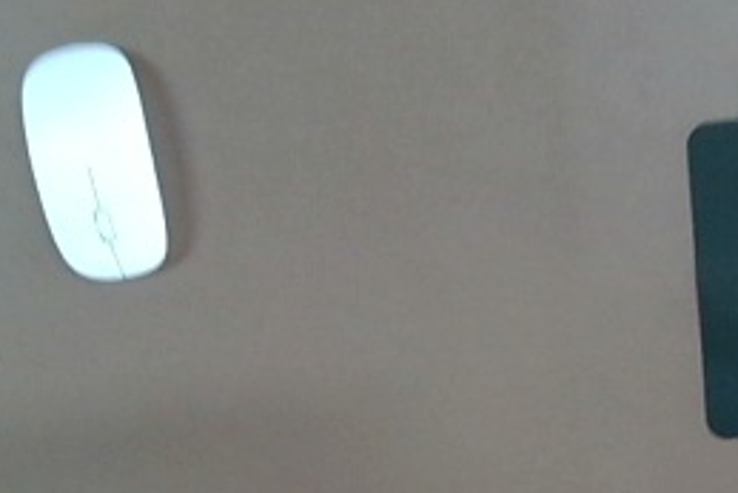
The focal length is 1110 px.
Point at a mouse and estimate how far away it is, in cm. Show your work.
Location: (95, 198)
Edge pixels: (67, 45), (117, 279)
Span in pixels = √((117 − 67)² + (279 − 45)²) = 239 px
True span ≈ 11.6 cm
Distance from the camera = focal length × true span / span in pixels = 1110 × 11.6 / 239 = 53.9 cm
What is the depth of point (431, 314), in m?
0.570
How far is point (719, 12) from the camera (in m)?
0.538
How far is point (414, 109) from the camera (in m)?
0.549
